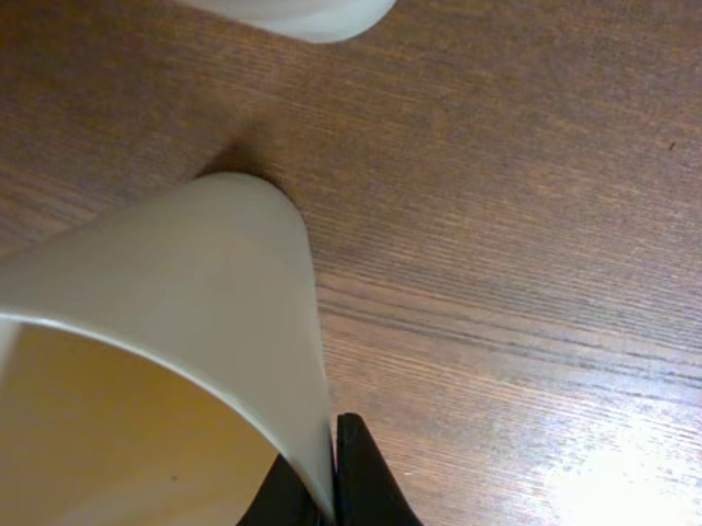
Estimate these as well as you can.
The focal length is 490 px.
distance camera the spot at column 301, row 103
The camera is separated from the spot at column 301, row 103 by 8.2 inches.
Not the pixel distance, the real one: how far is the spot at column 188, row 20 from the spot at column 661, row 433?
The Euclidean distance from the spot at column 188, row 20 to the spot at column 661, row 433 measures 11.6 inches.
Can you tell me which is farther away, the spot at column 142, row 457 or the spot at column 583, row 114?
Of the pair the spot at column 142, row 457 and the spot at column 583, row 114, the one farther out is the spot at column 583, row 114.
How far from the spot at column 428, row 383 is the spot at column 301, row 103?
Going straight from the spot at column 301, row 103 to the spot at column 428, row 383 covers 5.7 inches.
What is the depth value of the spot at column 661, row 433?
From where the picture was taken, the spot at column 661, row 433 is about 9.8 inches away.
From this vantage point, how far off is the spot at column 428, row 383?
Looking through the camera, the spot at column 428, row 383 is about 9.7 inches away.
How far does the spot at column 188, row 20 lie from the point of view of this shot?
The spot at column 188, row 20 has a depth from the camera of 7.9 inches.
i need the depth for the spot at column 194, row 85
The distance between the lens and the spot at column 194, row 85 is 8.2 inches.
